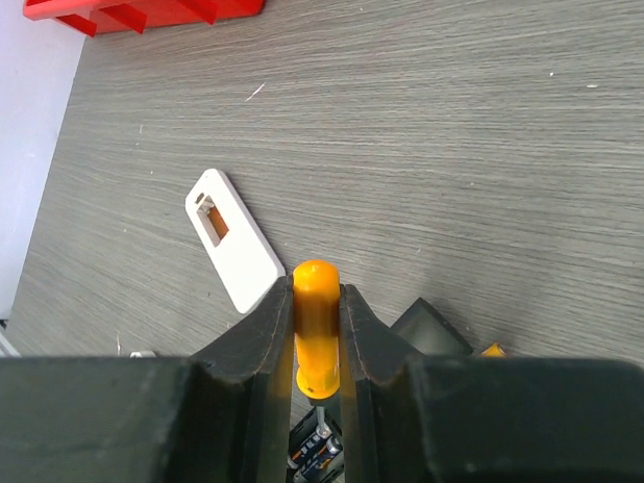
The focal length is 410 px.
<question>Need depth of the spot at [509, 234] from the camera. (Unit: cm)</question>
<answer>Its depth is about 21.8 cm.</answer>
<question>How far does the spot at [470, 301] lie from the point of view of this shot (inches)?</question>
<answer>About 8.8 in.</answer>
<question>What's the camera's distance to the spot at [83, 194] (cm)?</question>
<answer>Close to 52.9 cm.</answer>
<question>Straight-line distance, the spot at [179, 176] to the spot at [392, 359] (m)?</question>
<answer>Roughly 0.375 m in a straight line.</answer>
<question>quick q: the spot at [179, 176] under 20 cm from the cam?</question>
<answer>Nope</answer>
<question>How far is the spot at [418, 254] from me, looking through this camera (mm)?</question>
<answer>It's about 246 mm away.</answer>
